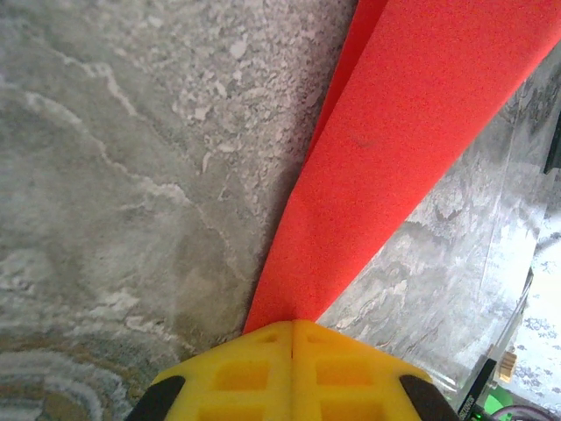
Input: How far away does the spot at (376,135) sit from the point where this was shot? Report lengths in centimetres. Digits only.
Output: 8.1
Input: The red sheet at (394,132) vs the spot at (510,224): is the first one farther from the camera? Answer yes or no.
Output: No
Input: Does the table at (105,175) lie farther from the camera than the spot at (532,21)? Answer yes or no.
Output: No
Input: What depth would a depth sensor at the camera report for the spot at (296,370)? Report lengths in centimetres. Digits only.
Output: 6.5
